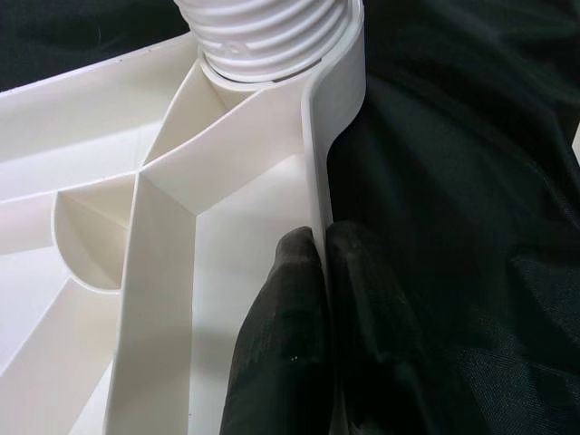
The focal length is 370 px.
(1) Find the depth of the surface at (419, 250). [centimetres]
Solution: 10.7
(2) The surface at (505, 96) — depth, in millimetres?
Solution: 117
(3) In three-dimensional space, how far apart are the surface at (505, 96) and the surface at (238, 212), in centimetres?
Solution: 9.8
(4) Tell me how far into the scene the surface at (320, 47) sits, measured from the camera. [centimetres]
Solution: 10.3
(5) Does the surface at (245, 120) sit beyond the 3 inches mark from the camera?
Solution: Yes
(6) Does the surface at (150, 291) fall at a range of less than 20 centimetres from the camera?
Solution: Yes
